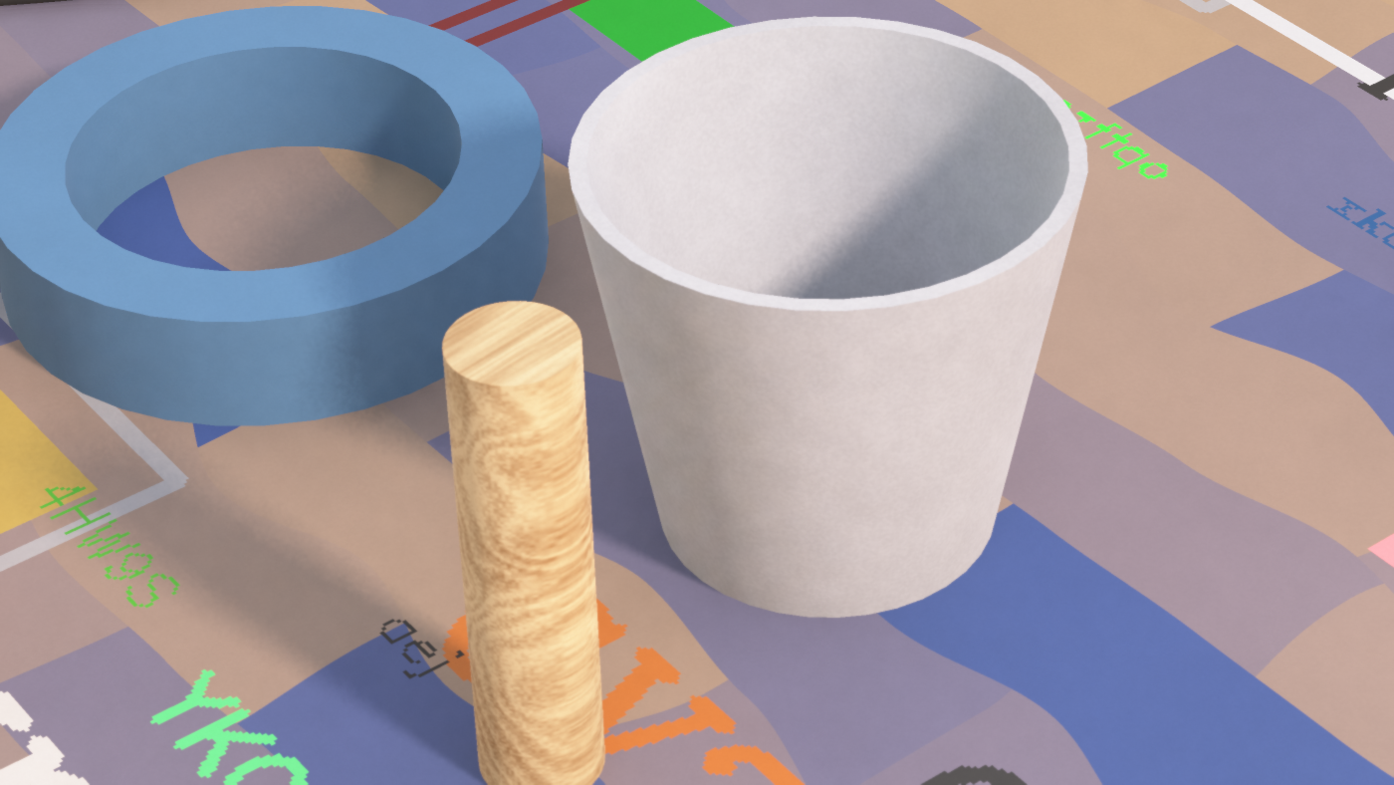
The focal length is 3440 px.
Input: How far away does the cup seen at (827, 201) sit from the point where this was shot?
Options: 105.4 cm | 61.0 cm
Output: 61.0 cm
Input: Let me know whether the spot at (883, 228) is farther from the camera than 100 cm.
Options: Yes | No
Output: No
Input: Measure the straight-line distance from the spot at (432, 727) to the spot at (451, 491).
Options: 6.1 cm | 3.6 cm
Output: 6.1 cm
Input: How far into the scene is the cylinder seen at (526, 542), counting from the camera?
Options: 51.9 cm | 78.2 cm
Output: 51.9 cm
Input: From the cup seen at (827, 201), how far is the spot at (717, 531)?
Options: 32.8 cm | 19.4 cm | 6.8 cm | 11.5 cm
Output: 6.8 cm
Input: I want to know how far the cylinder seen at (526, 542) is from the spot at (576, 145).
Options: 16.9 cm | 35.6 cm | 8.0 cm
Output: 8.0 cm
